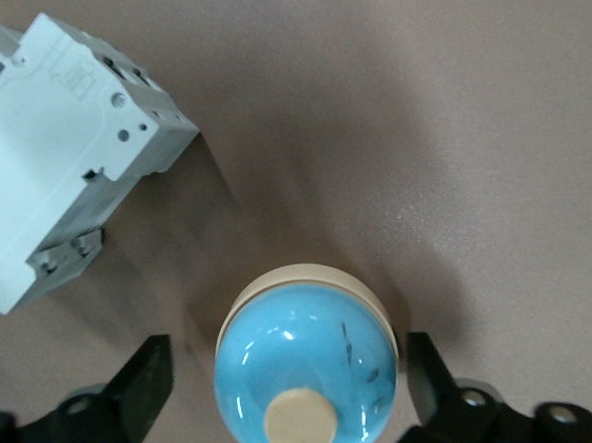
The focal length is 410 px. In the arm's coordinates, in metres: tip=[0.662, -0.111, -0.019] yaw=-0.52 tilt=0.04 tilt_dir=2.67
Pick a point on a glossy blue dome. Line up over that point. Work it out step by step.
Glossy blue dome: at (300, 335)
Spot straight below the gripper: (289, 340)
Gap right in the image ≈ 0.008 m
Gap up in the image ≈ 0.025 m
Image right, in the arm's axes = (cos(yaw), sin(yaw)) = (cos(-0.52), sin(-0.52)) = (0.868, -0.497)
Image up, in the arm's axes = (-sin(yaw), cos(yaw)) = (0.497, 0.868)
Move = gap right × image right + gap up × image up = 0.008 × (0.868, -0.497) + 0.025 × (0.497, 0.868) = (0.019, 0.018) m
New position = tip + move = (0.662, -0.111) + (0.019, 0.018) = (0.681, -0.093) m
Length of the move = √(0.019² + 0.018²) = 0.026 m
Lined up before the move (within 0.02 m)? 0.026 ≥ 0.02, so no
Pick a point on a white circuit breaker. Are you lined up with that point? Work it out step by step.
White circuit breaker: at (77, 123)
Spot straight below the gripper: (289, 340)
Gap right in the image ≈ -0.050 m
Gap up in the image ≈ 0.085 m
Image right, in the arm's axes = (cos(yaw), sin(yaw)) = (cos(-0.52), sin(-0.52)) = (0.868, -0.497)
Image up, in the arm's axes = (-sin(yaw), cos(yaw)) = (0.497, 0.868)
Move = gap right × image right + gap up × image up = -0.050 × (0.868, -0.497) + 0.085 × (0.497, 0.868) = (-0.001, 0.099) m
New position = tip + move = (0.662, -0.111) + (-0.001, 0.099) = (0.661, -0.012) m
Length of the move = √((-0.001)² + 0.099²) = 0.099 m
Lined up (within 0.02 m)? 0.099 ≥ 0.02, so no
